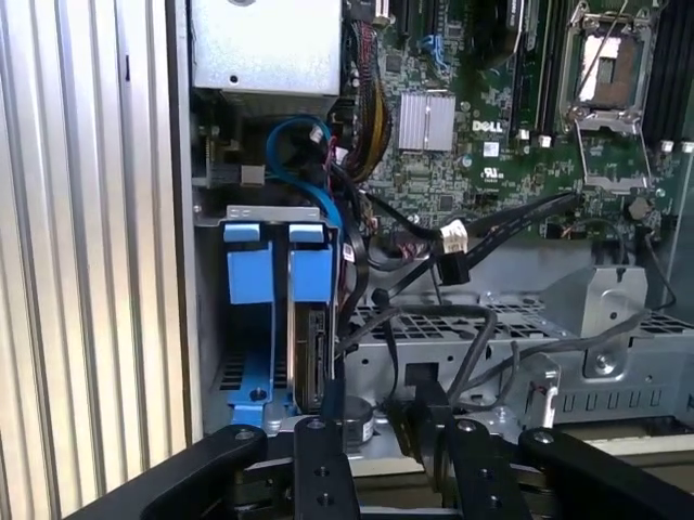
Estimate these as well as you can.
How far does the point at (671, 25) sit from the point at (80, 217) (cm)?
50.5 cm
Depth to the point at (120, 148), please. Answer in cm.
33.0 cm
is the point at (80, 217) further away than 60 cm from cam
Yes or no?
no
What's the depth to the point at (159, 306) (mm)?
359 mm
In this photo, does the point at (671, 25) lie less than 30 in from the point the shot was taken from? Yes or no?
yes
